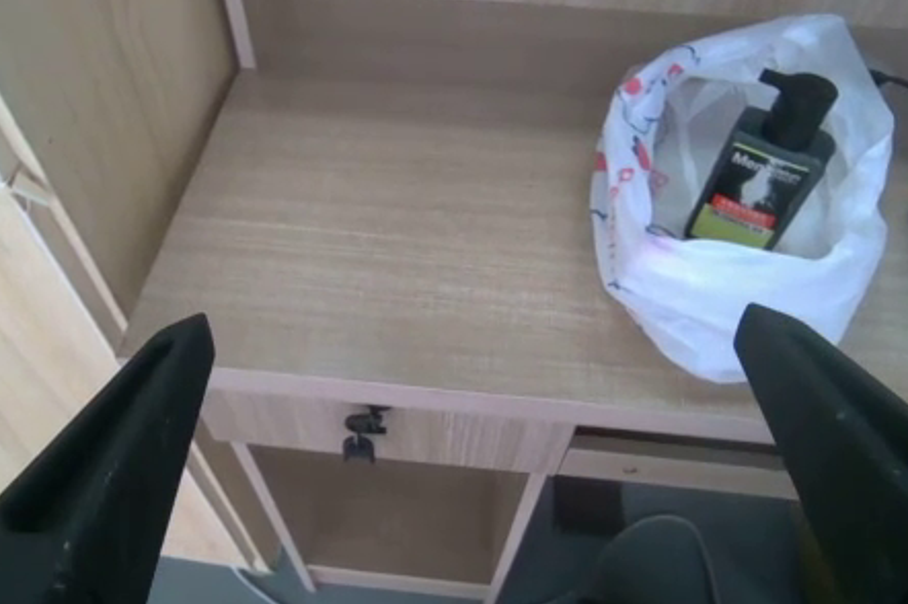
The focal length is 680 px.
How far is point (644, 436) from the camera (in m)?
0.525
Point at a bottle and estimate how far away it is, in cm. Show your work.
Location: (775, 153)
Endpoints: (727, 142), (813, 187)
Span in the image = √((813 − 727)² + (187 − 142)²) = 97 px
Physical span ≈ 6.2 cm
Depth = focal length × physical span / span in the image = 680 × 6.2 / 97 = 43.5 cm
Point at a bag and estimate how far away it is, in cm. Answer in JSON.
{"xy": [685, 284], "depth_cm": 40.4}
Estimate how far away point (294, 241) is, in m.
0.512
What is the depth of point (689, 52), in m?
0.551
